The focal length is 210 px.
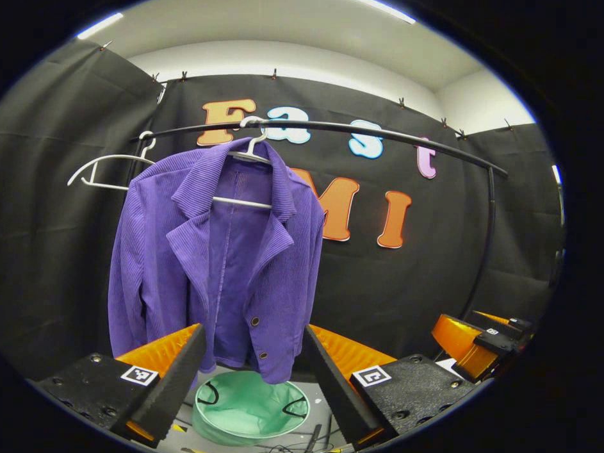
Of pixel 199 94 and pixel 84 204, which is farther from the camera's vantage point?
pixel 199 94

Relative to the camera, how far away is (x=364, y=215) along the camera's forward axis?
3.045 feet

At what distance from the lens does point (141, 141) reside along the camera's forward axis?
0.387m

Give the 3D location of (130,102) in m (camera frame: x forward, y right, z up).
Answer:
(0.570, -0.813, 0.758)

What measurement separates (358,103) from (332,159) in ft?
1.403

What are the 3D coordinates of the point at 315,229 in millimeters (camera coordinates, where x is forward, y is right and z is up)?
(375, 25, -7)

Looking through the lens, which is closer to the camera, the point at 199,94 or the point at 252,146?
the point at 252,146

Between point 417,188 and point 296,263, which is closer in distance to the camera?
point 296,263

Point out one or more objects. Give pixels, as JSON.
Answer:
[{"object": "black curved rail", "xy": [361, 132]}, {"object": "empty white hanger", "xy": [105, 171]}, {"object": "round mint-green hamper", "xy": [251, 407]}, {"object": "purple corduroy jacket", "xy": [220, 266]}]

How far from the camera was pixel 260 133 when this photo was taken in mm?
851

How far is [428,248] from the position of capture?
34.99 inches

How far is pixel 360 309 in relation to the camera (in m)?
0.964

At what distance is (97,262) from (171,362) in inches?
34.76

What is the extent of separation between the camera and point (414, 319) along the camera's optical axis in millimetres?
914

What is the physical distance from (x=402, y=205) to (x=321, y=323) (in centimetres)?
75.9

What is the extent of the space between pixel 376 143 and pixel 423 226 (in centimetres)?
50.1

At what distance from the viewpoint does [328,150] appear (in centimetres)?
90.6

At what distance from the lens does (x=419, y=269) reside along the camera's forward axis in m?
0.901
